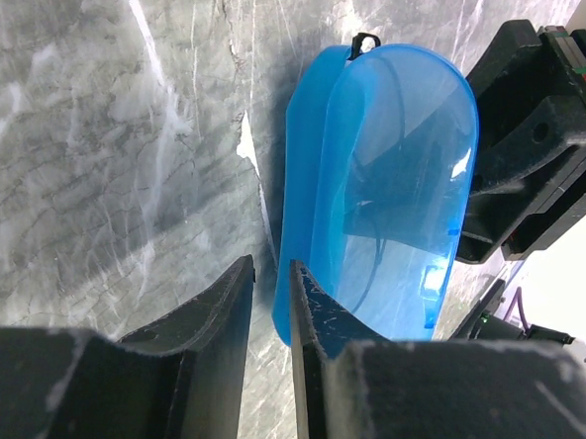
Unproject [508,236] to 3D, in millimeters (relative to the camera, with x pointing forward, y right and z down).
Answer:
(191, 106, 9)

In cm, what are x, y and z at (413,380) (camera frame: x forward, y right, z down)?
(3.2, 1.0, 1.3)

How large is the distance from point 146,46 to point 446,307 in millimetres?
477

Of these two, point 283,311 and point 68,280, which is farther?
point 283,311

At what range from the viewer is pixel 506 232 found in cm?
18.8

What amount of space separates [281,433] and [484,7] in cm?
36.6

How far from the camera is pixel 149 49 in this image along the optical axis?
0.133 metres

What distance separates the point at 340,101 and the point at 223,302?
93mm

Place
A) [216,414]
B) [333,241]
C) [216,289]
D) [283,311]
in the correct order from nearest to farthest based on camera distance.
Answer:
[216,414]
[216,289]
[333,241]
[283,311]

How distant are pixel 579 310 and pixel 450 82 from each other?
2.879ft

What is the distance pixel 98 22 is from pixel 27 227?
70 mm

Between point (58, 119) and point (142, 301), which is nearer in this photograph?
point (58, 119)

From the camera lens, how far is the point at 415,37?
0.807ft

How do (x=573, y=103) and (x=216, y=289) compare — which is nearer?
(x=216, y=289)

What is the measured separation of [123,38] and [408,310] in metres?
0.155

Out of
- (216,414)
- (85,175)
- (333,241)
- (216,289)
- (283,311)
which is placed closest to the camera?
(216,414)

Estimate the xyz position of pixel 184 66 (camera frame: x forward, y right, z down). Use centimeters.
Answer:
(14.5, -4.1, -5.8)

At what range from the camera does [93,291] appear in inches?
5.84

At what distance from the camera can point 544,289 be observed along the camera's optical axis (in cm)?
83.1

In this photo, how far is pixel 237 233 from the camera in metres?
0.193

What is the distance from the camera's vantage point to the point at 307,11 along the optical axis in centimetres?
17.7

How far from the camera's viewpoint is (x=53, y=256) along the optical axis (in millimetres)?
133

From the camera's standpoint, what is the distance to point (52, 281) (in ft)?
0.446
